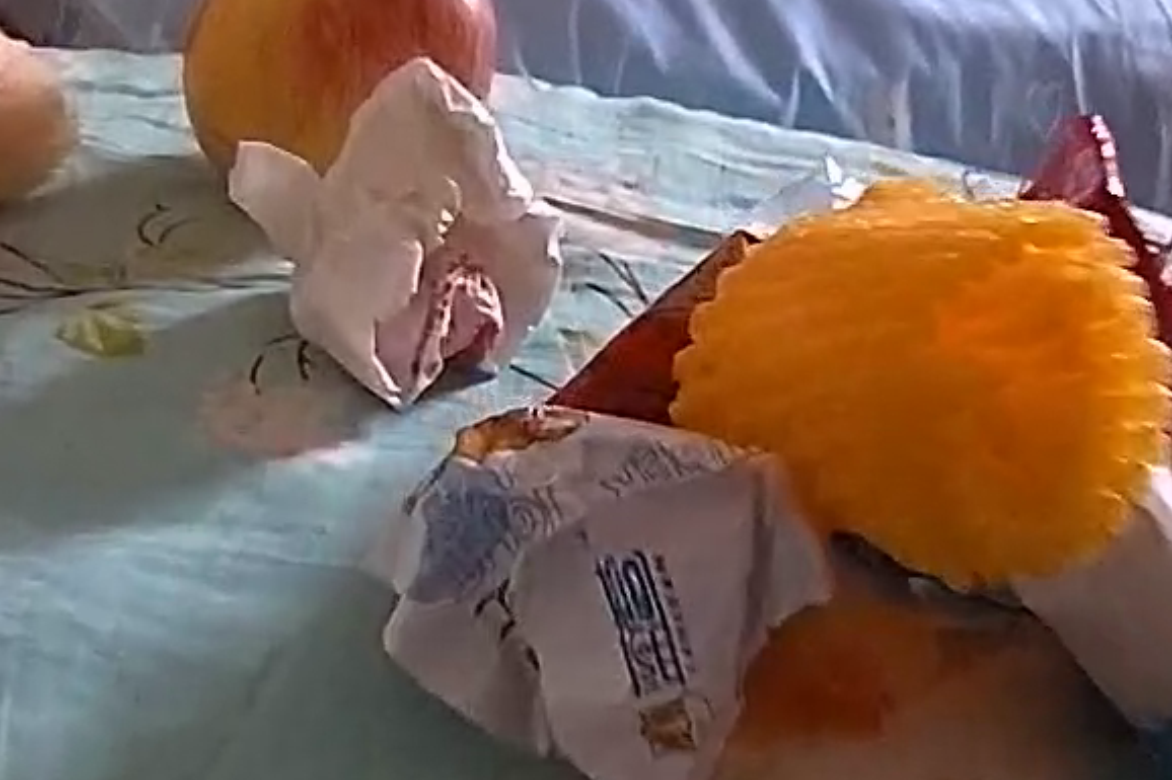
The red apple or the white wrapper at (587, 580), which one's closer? white wrapper
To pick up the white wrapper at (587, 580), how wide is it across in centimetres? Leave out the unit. 5.7
